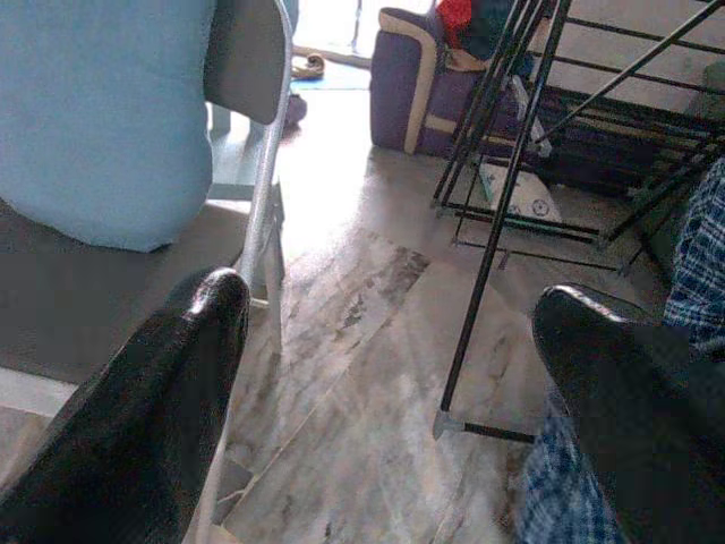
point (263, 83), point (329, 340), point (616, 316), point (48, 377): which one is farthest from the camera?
point (329, 340)

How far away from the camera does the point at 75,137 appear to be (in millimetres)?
521

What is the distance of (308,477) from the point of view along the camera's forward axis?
0.79 metres

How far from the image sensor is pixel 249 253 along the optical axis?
59.0cm

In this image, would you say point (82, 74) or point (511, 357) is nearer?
point (82, 74)

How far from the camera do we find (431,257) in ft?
4.17

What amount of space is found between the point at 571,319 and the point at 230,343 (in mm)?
66

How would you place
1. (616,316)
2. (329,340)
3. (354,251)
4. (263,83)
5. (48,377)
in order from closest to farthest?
(616,316) < (48,377) < (263,83) < (329,340) < (354,251)

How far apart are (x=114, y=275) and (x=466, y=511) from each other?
0.66m

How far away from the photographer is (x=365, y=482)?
792mm

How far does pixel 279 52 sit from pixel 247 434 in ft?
2.07

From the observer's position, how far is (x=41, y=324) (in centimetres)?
47.6

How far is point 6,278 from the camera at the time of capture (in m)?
0.52

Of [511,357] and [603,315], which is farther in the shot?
[511,357]

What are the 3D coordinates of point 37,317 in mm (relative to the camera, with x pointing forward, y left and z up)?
(481, 345, -49)

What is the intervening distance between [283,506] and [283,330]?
0.37 metres

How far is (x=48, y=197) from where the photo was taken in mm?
550

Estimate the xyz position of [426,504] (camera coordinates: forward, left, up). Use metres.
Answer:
(0.779, -0.103, -0.397)

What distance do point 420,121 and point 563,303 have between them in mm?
1589

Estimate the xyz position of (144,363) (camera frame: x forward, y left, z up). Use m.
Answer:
(0.064, 0.031, -0.013)

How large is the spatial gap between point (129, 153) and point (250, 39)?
19.3 centimetres

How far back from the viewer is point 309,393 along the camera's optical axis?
904 millimetres

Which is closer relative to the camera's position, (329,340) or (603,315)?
(603,315)
